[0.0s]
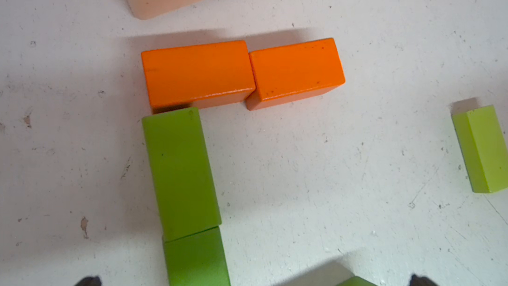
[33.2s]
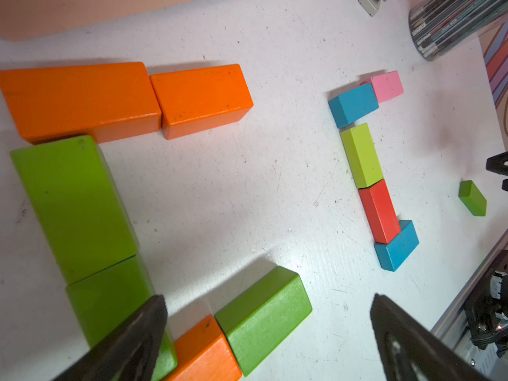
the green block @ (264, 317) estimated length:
0.059 m
